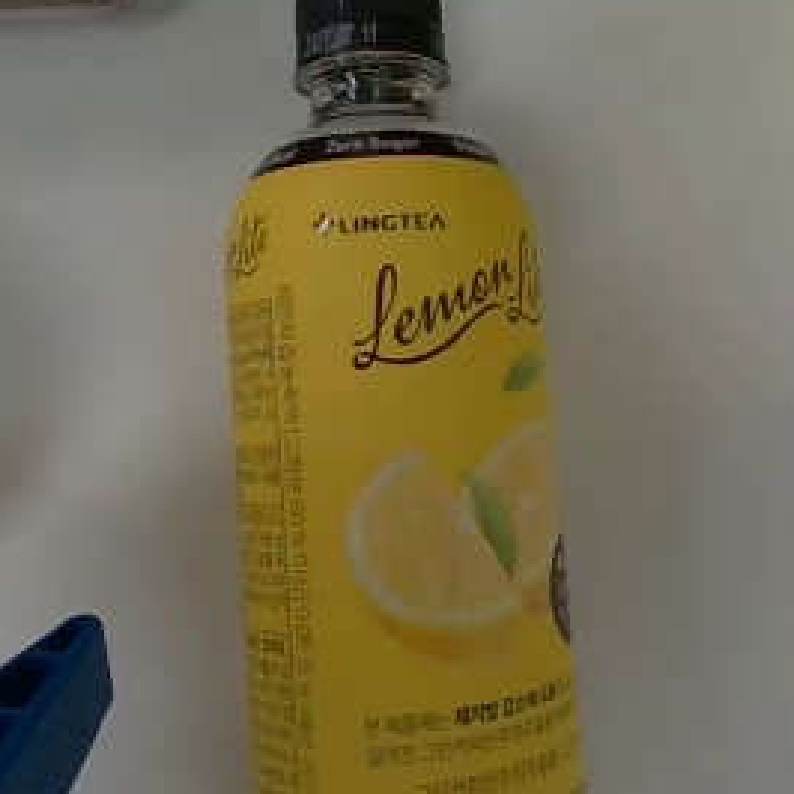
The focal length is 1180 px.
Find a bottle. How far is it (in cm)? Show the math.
Pixel: (398, 523)
Edges: (239, 531), (560, 511)
Apparent size = sqrt((560 - 239)**2 + (531 - 511)**2) = 322 px
Actual size ~ 6.1 cm
Distance from the camera = focal length * actual size / apparent size = 1180 * 6.1 / 322 = 22.4 cm
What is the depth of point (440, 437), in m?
0.208
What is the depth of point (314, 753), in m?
0.204
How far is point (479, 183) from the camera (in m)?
0.222
